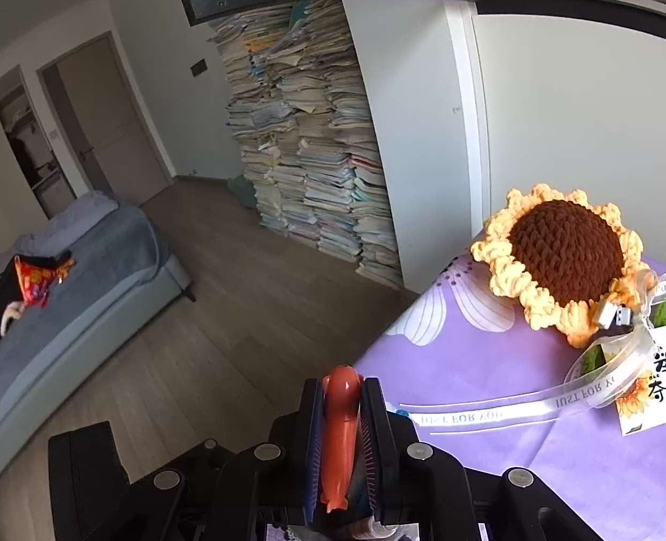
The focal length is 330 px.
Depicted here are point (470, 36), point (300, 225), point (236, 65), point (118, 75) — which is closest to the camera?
point (470, 36)

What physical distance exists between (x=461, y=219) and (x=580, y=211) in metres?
0.433

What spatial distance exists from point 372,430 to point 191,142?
3039mm

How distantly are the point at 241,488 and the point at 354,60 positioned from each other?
0.838 meters

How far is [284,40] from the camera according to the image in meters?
0.841

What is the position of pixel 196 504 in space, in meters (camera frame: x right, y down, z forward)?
(-0.032, 0.053, 0.058)

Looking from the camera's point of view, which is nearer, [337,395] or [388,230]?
[337,395]

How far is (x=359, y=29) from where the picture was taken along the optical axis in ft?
1.830

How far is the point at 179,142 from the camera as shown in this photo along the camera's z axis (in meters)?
2.761

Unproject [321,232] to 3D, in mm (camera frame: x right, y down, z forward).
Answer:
(-47, -154, 1344)

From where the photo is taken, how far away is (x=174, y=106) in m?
2.399

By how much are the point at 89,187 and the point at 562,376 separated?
151.07 inches

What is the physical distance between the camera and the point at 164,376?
3.497 ft

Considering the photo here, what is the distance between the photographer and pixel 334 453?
10.9cm

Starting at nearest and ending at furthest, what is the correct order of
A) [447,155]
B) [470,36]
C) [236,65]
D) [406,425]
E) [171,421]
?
1. [406,425]
2. [470,36]
3. [447,155]
4. [171,421]
5. [236,65]

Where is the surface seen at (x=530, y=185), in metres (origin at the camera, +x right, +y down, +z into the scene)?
(0.398, -0.183, 0.577)

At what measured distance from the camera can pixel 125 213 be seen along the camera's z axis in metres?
1.318

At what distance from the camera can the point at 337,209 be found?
115.1 centimetres

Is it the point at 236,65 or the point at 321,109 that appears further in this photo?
the point at 236,65

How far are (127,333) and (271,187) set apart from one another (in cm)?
89.0

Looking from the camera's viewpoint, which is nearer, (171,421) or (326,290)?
(171,421)

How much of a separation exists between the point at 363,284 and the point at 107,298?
99.4cm

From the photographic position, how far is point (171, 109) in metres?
2.488
